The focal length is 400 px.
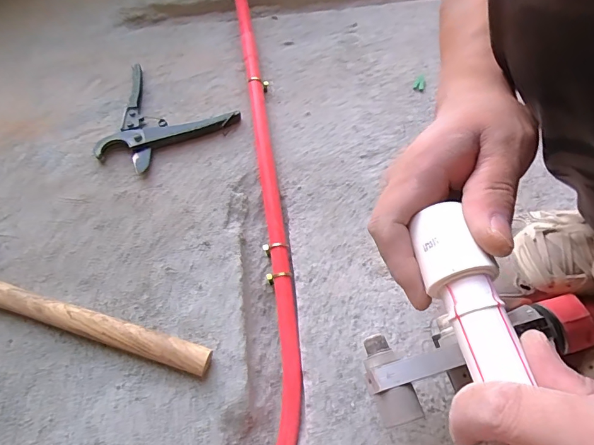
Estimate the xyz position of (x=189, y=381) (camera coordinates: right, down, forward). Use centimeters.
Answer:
(-10.9, 16.2, 40.5)

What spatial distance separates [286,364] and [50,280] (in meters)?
0.278

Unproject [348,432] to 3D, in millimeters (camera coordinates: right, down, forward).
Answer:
(51, 207, 393)

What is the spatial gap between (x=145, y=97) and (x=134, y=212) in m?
0.184

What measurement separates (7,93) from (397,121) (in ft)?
1.796

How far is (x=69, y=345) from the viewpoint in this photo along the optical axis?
0.415 m

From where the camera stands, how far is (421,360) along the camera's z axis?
0.330 m

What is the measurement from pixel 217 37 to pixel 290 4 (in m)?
0.165

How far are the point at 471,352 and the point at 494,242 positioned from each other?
0.167 ft

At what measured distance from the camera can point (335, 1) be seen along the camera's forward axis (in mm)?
712

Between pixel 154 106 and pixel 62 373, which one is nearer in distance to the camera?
pixel 62 373

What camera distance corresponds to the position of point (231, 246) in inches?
18.71

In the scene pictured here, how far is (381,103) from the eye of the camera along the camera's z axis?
1.932ft

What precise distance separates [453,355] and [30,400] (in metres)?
0.401

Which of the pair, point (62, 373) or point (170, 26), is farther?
point (170, 26)

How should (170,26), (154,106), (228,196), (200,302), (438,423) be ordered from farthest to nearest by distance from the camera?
(170,26) > (154,106) > (228,196) > (200,302) > (438,423)

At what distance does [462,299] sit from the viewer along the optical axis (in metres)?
0.187

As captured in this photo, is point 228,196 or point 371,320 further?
point 228,196

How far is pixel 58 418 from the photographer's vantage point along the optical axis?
38.6 centimetres

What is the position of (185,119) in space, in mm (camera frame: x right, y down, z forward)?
(-155, -142, 551)

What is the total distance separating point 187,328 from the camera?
42.8 cm

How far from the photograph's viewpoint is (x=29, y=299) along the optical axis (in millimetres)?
415

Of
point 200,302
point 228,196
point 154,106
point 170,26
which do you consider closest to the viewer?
point 200,302
